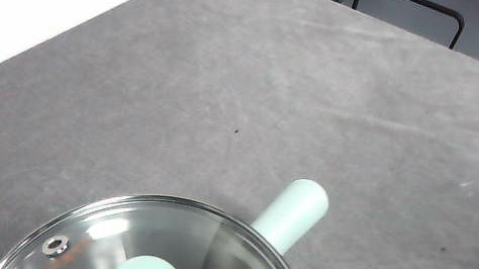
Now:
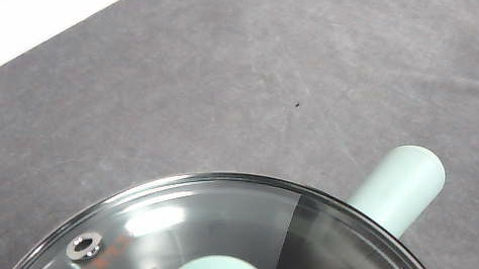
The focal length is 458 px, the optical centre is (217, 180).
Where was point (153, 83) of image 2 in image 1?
[112, 103]
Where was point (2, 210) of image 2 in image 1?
out of view
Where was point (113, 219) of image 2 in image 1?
[77, 226]
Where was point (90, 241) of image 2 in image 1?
[60, 241]
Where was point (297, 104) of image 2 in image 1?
[236, 131]
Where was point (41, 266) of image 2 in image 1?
[26, 258]
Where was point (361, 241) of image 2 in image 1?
[257, 248]
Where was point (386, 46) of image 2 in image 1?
[314, 84]
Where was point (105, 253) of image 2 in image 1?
[71, 250]
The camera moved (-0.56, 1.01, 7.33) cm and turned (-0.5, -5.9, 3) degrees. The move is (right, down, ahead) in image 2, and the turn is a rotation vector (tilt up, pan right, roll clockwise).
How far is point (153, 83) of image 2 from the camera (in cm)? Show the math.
In image 1: (112, 103)
Lens distortion: small
Corrected for the turn = (112, 103) rotated by (0.5, 5.9, -3) degrees = (157, 105)
Shift in y = 105 - 83 = 22 px
Pixels from centre = 105 - 180 = -75 px
Depth = (focal length * move down - pixels from centre * move ahead) / shift = (458 * 1.01 - (-75) * 7.33) / 22 = (462.58 - (-549.75)) / 22 = 1012.33 / 22 = 46.0 cm
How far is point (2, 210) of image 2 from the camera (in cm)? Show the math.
In image 1: out of view, so can't triangulate
Depth ≈ 36.1 cm
